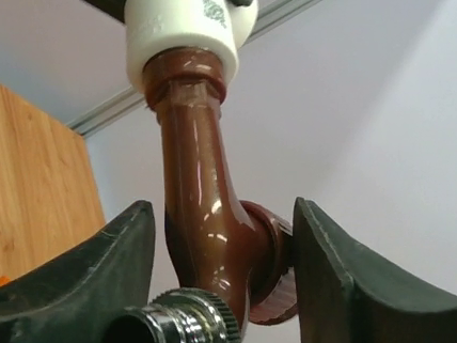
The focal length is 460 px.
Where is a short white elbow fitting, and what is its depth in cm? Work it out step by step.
Position in the image: (178, 10)
Endpoints: (125, 6), (238, 65)
Span in pixels = √((238 − 125)² + (65 − 6)²) = 127 px
Actual span ≈ 4.3 cm
Depth = focal length × actual span ÷ span in pixels = 460 × 4.3 ÷ 127 = 15.6 cm
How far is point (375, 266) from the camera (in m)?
0.09
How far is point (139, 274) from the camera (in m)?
0.12
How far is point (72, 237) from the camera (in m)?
0.68
